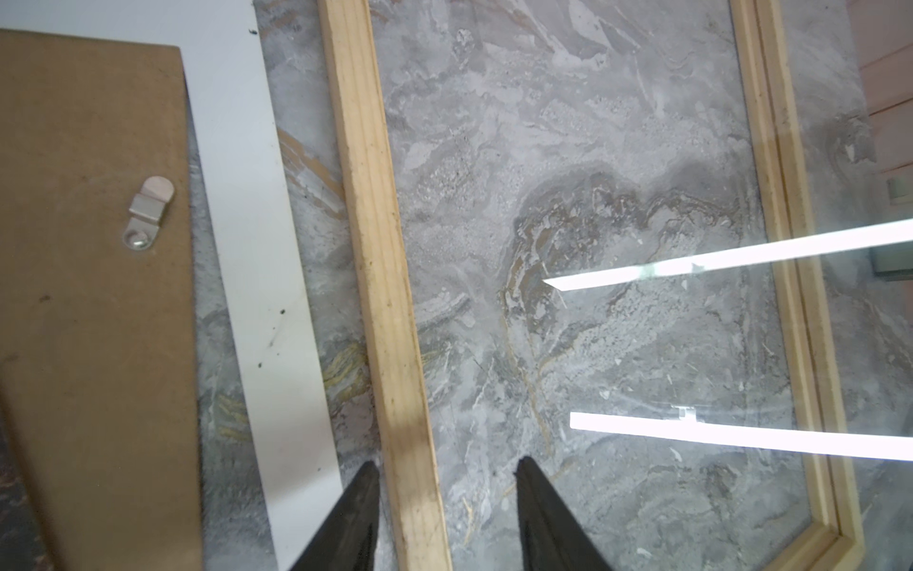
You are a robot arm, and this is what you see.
Question: Approach-axis distance from fingertips to the brown backing board at (x=89, y=296), please. Report lengths in inches. Round it.
Answer: 1

Question: Am I to the right of the brown backing board at (x=89, y=296), meaning I should slide left?
Answer: yes

Question: How far above or below the gripper's pointing line does the brown backing board at (x=89, y=296) sit in the in-hand camera? Report lengths in inches. Round it. Positive means down.
Answer: -2

